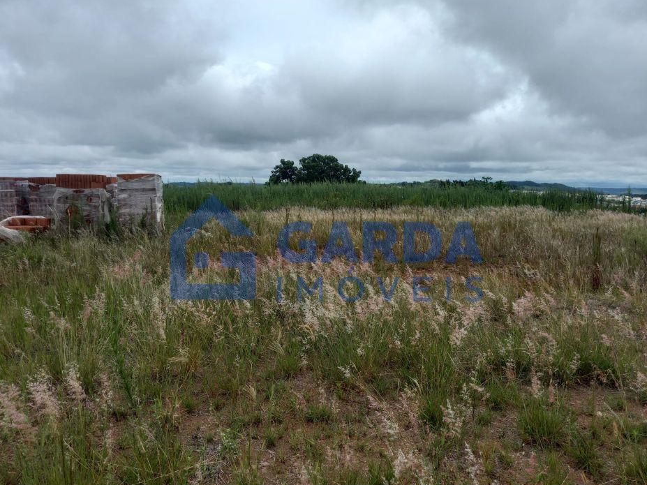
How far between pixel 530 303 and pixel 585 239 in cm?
473

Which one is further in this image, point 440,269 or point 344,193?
point 344,193

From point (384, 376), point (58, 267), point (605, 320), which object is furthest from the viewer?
point (58, 267)

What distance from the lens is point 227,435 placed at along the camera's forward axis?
2199mm

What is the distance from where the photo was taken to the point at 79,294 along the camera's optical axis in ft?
14.5

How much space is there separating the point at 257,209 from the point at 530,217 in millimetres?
7323

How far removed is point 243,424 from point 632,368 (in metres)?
2.83

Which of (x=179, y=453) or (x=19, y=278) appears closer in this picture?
(x=179, y=453)

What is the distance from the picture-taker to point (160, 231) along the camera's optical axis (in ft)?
26.8

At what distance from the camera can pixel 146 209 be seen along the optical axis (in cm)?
811

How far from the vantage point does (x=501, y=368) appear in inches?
119

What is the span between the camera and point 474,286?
17.3ft

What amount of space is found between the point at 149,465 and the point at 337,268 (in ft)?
11.6

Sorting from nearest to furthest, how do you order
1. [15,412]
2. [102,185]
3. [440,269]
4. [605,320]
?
[15,412] < [605,320] < [440,269] < [102,185]

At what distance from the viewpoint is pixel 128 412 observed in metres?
2.46

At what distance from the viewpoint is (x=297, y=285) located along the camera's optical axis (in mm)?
4581

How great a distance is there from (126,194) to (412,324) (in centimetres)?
685

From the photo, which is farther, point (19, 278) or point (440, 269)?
point (440, 269)

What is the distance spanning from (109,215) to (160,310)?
19.2ft

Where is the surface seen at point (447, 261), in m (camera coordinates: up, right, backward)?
(-0.34, 2.21, -6.97)

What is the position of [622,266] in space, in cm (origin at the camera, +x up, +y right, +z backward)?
(-35, 437, -572)

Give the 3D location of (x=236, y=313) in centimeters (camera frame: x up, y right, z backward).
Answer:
(-68, -82, -375)

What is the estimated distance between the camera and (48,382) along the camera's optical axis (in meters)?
2.68
